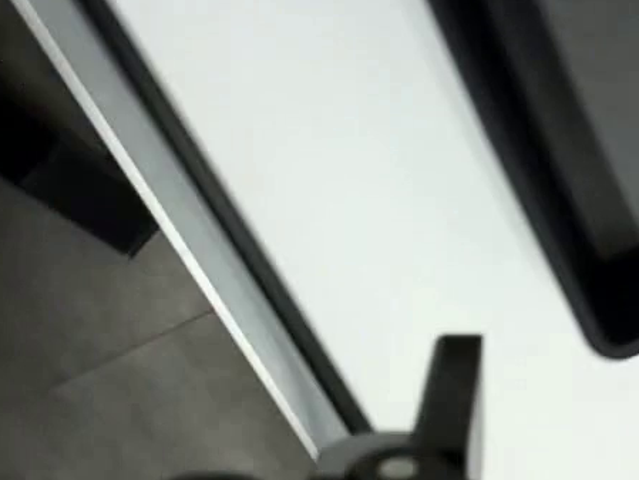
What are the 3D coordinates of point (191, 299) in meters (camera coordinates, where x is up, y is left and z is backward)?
(-0.074, 0.150, -1.327)

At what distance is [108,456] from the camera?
1.393m

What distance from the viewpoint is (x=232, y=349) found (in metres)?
1.344

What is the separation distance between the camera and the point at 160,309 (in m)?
1.334

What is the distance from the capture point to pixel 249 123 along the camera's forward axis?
0.366 m

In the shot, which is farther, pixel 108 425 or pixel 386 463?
pixel 108 425

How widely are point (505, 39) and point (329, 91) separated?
0.204 ft

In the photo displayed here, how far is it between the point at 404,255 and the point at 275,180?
2.06 inches

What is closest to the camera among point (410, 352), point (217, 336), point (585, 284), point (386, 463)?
point (386, 463)

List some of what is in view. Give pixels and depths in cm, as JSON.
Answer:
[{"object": "black box", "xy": [597, 312], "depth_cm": 34.4}]

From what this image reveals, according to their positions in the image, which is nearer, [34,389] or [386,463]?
[386,463]

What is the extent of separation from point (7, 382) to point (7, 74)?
0.382m

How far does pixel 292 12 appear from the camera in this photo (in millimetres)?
354

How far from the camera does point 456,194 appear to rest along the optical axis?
1.215 ft

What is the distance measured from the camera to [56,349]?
135.5cm

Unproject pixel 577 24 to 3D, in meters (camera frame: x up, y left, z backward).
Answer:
(0.073, -0.087, -0.347)

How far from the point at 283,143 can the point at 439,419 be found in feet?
0.802

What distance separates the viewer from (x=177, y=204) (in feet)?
1.246
